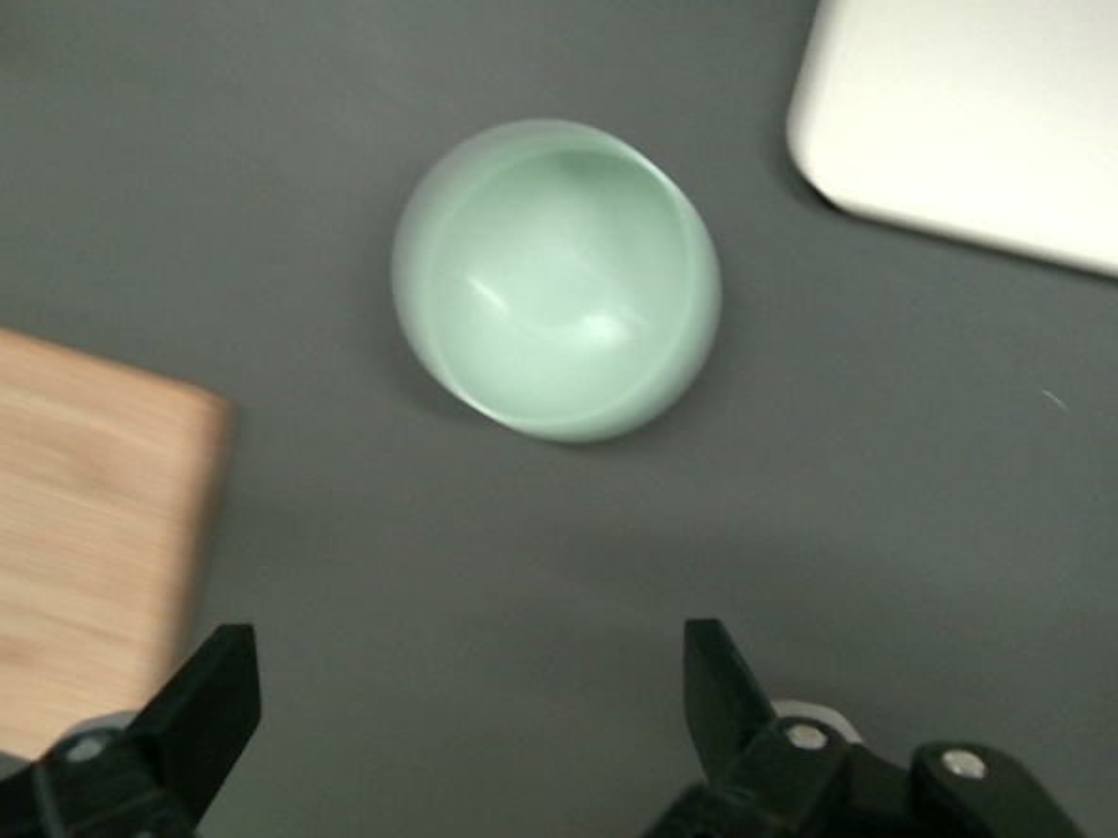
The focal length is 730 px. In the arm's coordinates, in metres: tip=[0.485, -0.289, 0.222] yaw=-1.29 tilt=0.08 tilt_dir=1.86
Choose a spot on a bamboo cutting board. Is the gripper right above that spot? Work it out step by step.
Bamboo cutting board: pixel (63, 465)
Where the gripper would land: (534, 469)
Gap right in the image ≈ -0.260 m
Gap up in the image ≈ 0.006 m
Image right, in the arm's axes = (cos(yaw), sin(yaw)) = (cos(-1.29), sin(-1.29)) = (0.277, -0.961)
Image up, in the arm's axes = (-sin(yaw), cos(yaw)) = (0.961, 0.277)
Move = gap right · image right + gap up · image up = -0.260 · (0.277, -0.961) + 0.006 · (0.961, 0.277) = (-0.066, 0.252) m
Target = tip + move = (0.485, -0.289) + (-0.066, 0.252) = (0.419, -0.037) m
Distance to move = √((-0.066)² + 0.252²) = 0.260 m
Lined up (within 0.02 m)? 0.260 ≥ 0.02, so no
